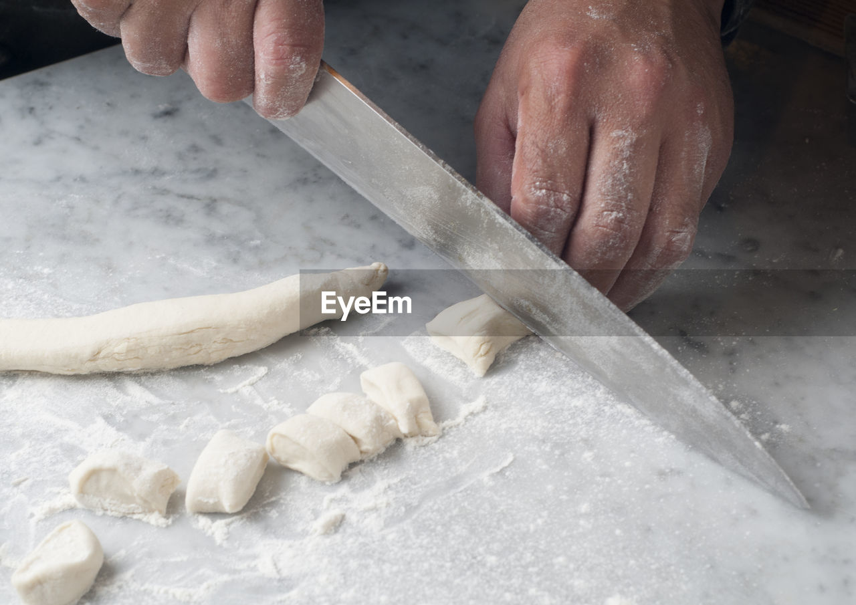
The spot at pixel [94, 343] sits 39.2 centimetres from the camera.
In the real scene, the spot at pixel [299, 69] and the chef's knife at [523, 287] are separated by 10.1 centimetres, point to point.
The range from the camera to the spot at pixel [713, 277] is 43.5 centimetres.
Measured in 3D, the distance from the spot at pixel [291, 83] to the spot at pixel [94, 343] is 11.0 centimetres.
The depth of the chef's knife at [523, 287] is 38.7 centimetres.
